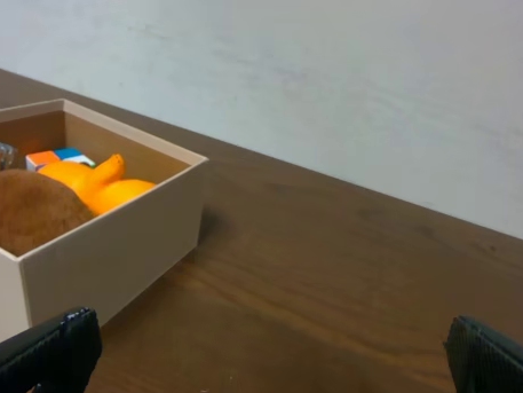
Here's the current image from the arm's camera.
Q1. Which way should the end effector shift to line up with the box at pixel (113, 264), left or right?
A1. Left.

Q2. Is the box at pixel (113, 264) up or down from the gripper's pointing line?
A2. Down.

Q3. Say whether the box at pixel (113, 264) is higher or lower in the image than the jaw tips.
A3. Higher.

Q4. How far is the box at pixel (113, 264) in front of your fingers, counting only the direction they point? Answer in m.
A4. 0.15 meters.

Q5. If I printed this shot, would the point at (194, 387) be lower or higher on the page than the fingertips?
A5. Lower.

